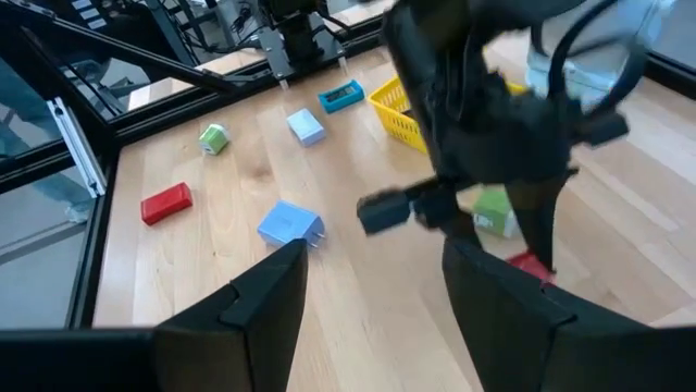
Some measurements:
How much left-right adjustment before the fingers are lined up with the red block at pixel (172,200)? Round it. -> 24 centimeters left.
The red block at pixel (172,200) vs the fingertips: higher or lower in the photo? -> Higher.
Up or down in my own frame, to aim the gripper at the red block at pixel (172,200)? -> Down.
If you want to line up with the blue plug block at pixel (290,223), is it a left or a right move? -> Left.
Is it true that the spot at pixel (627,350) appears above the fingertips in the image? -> No.
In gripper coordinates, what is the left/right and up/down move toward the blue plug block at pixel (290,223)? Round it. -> 7 centimeters left, then 10 centimeters down.
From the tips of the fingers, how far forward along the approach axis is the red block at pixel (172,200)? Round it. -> Approximately 33 centimeters.
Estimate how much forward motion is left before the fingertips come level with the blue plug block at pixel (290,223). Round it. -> Approximately 24 centimeters.
